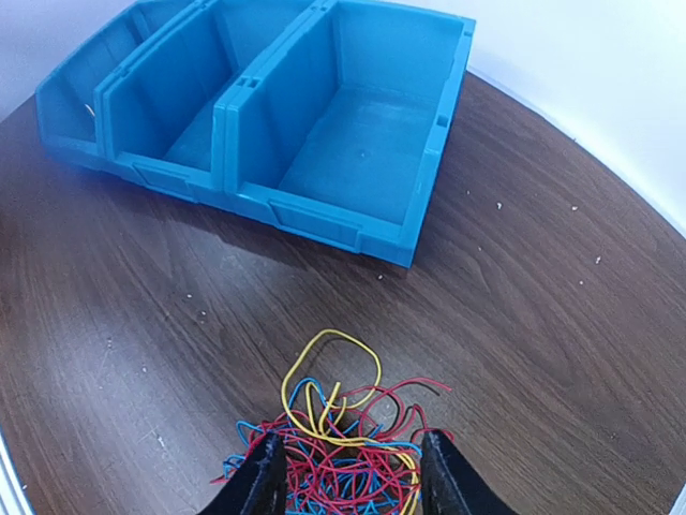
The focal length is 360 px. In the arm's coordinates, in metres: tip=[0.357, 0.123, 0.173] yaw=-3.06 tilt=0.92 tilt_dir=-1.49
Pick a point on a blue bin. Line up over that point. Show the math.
Blue bin: pixel (292, 115)
Spot straight below the gripper: (356, 445)
Gap right in the image: about -0.051 m
Gap up in the image: about 0.267 m
Image right, in the arm's axes = (cos(yaw), sin(yaw)) = (cos(-3.06), sin(-3.06)) = (-0.997, -0.082)
Image up, in the arm's axes = (-sin(yaw), cos(yaw)) = (0.082, -0.997)
Move = gap right * image right + gap up * image up = -0.051 * (-0.997, -0.082) + 0.267 * (0.082, -0.997) = (0.073, -0.262) m
New position = tip + move = (0.357, 0.123) + (0.073, -0.262) = (0.430, -0.139) m
Distance to move = sqrt(0.073^2 + (-0.262)^2) = 0.272 m
Lined up already (within 0.02 m)? 0.272 >= 0.02, so no
